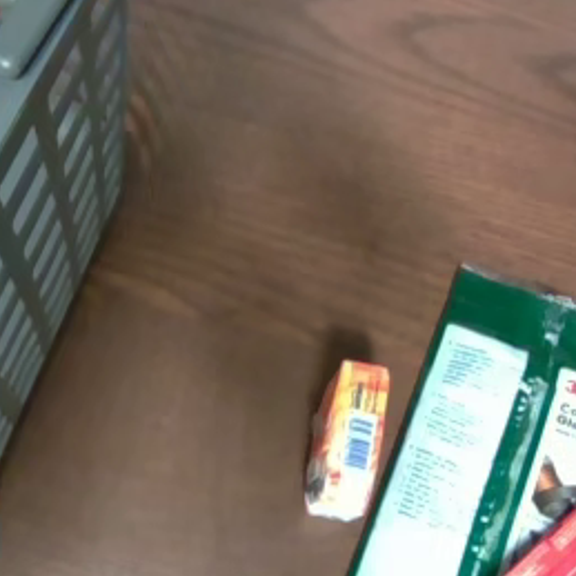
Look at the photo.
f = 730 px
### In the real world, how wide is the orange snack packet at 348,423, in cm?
Around 3.5cm across.

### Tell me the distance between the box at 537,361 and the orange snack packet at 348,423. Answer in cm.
They're about 13.2cm apart.

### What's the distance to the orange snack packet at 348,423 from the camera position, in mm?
Roughly 363mm from the viewpoint.

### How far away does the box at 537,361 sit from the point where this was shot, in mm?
424mm.

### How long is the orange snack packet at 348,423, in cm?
Roughly 7.6cm.

